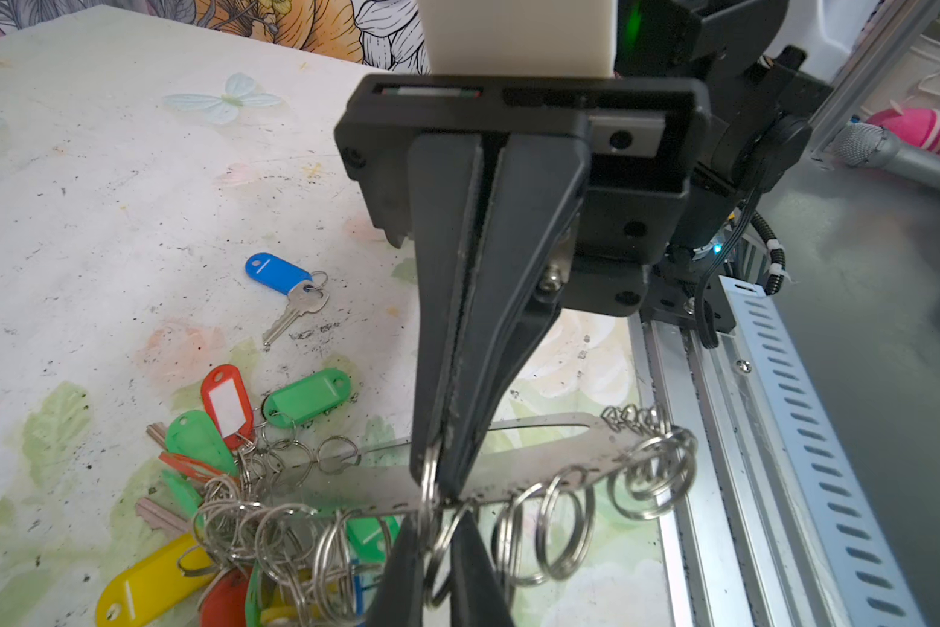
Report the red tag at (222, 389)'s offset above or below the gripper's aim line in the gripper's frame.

5.1 cm down

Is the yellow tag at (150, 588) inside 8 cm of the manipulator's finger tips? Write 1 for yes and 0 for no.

0

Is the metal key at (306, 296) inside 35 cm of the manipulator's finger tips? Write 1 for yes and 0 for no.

1

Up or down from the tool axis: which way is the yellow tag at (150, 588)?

down

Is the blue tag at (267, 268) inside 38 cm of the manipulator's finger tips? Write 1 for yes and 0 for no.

1

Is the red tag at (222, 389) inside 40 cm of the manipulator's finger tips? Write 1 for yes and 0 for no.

1

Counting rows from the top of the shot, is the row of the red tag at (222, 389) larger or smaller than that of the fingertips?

smaller

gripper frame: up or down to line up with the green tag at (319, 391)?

down

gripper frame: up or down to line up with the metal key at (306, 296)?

down

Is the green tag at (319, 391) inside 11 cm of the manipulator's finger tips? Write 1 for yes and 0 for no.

0

